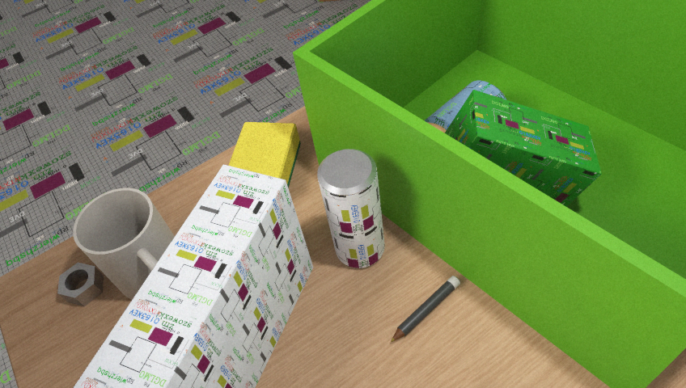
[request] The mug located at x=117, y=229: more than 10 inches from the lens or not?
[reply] Yes
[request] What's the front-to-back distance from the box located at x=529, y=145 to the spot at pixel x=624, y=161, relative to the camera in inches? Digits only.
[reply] 4.2
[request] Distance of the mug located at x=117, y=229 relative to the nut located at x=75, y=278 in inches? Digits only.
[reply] 3.0
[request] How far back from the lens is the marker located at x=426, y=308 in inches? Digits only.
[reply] 20.3
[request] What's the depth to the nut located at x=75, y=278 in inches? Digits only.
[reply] 23.1
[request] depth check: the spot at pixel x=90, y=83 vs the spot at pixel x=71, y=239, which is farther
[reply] spot at pixel x=90, y=83
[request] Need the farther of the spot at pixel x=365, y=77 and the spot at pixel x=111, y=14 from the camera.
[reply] spot at pixel x=111, y=14
